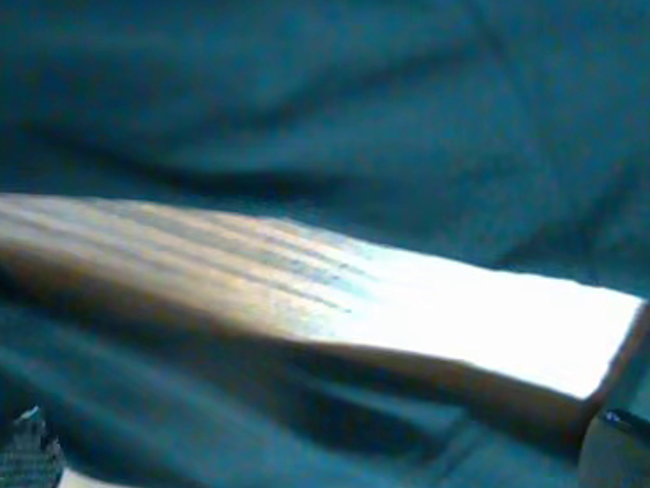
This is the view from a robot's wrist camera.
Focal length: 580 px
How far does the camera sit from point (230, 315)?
9.9 inches.
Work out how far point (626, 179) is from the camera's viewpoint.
7.9 inches.
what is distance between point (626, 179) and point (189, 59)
6.3 inches.
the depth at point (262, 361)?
10.3 inches.
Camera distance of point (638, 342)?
9.1 inches.
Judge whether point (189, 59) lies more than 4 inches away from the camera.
Yep.
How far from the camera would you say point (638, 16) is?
7.0 inches.
